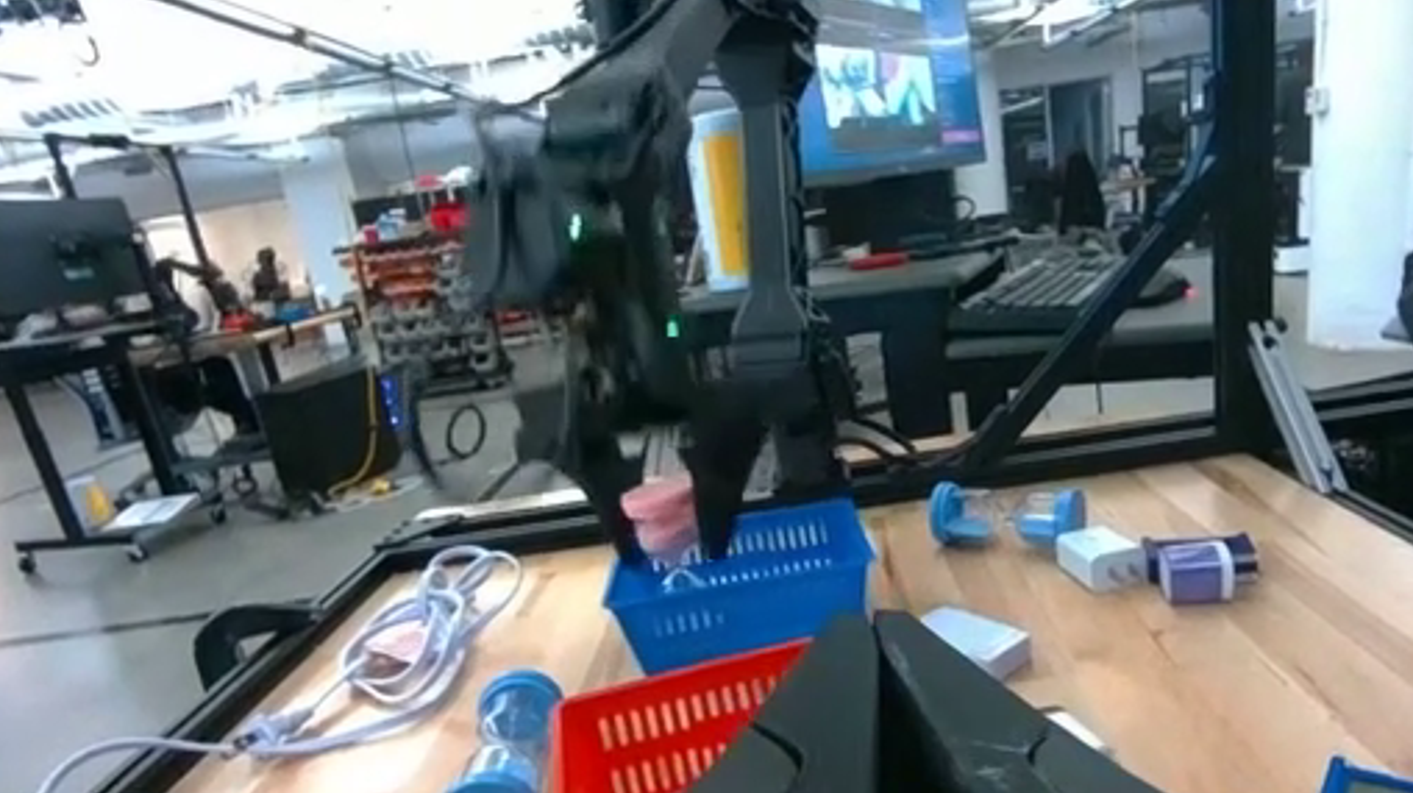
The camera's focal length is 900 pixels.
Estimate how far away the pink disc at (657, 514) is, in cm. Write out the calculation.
True size ~ 4.6 cm
Edge pixels: (657, 479), (657, 555)
Apparent size = 555 - 479 = 76 px
Distance = focal length * true size / apparent size = 900 * 4.6 / 76 = 54.5 cm
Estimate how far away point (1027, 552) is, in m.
0.613
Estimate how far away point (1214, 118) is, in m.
0.675
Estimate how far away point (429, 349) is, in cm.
483.7
